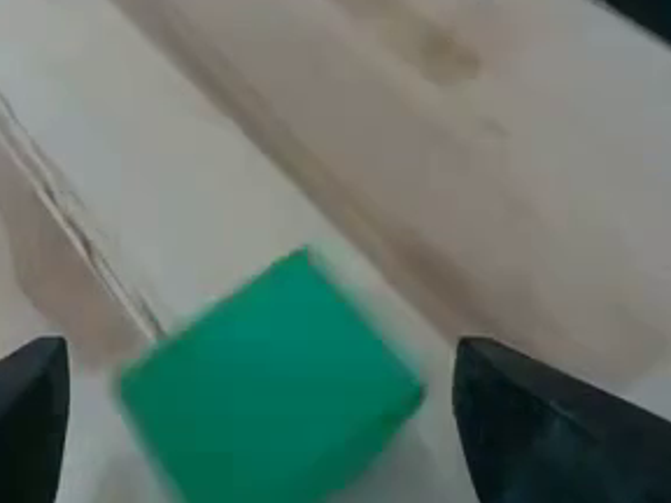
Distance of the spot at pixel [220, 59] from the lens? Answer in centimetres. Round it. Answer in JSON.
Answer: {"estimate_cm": 17}
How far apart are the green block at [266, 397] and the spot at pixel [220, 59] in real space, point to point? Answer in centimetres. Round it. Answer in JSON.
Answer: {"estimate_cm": 9}
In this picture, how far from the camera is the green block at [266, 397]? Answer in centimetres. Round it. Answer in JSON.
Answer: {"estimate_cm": 11}
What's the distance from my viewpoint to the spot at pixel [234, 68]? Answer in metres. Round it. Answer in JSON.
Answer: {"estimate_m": 0.17}
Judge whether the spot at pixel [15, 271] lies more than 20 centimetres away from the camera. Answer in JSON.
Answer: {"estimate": false}
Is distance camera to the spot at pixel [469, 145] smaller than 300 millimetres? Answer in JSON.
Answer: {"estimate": true}
